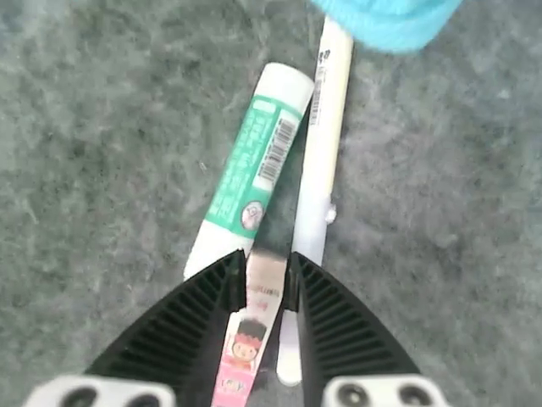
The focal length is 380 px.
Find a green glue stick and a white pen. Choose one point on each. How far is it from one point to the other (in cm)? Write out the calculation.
Green glue stick: at (254, 165), depth ≈ 13.4 cm
White pen: at (326, 136), depth ≈ 14.0 cm
Difference across the image ≈ 2.8 cm
Depth difference = 14.0 − 13.4 = 0.6 cm
Distance = √(difference across the image² + depth difference²) = √(2.8² + 0.6²) = 2.9 cm
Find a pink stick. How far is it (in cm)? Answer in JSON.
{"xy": [244, 339], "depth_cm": 13.8}
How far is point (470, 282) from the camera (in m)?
0.154
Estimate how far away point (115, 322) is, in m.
0.151
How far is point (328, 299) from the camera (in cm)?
10.6
